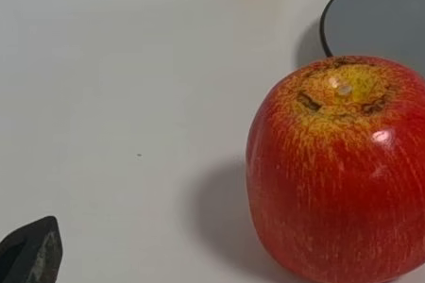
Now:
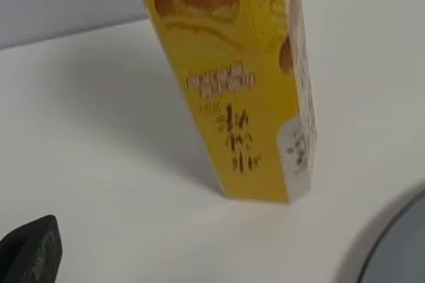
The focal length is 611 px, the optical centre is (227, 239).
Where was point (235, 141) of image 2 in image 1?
out of view
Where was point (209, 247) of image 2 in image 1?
[207, 0]
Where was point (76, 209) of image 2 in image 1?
out of view
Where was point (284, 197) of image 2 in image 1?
out of view
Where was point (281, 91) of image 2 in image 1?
out of view
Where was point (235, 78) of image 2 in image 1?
out of view
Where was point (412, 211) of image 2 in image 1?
out of view
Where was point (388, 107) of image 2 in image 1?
out of view
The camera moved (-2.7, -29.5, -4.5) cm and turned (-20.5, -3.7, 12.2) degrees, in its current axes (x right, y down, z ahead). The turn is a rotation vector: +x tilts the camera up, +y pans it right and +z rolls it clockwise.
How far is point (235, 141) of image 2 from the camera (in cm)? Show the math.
Match in image 1: out of view, so can't triangulate
Depth by eye ≈ 31.6 cm
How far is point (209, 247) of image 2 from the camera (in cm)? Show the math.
Match in image 1: (207, 0)
Lens distortion: small
Corrected for the turn = (207, 0) rotated by (20.5, 3.7, -12.2) degrees = (157, -296)
Shift in y = -296 − 247 = -543 px
Pixels from centre = -296 − 239 = -535 px
Depth = (focal length × move down − pixels from centre × move ahead) / shift = (611 × (-29.5) − (-535) × (-4.5)) / (-543) = (-18024.5 − 2407.5) / (-543) = -20432 / (-543) = 37.6 cm
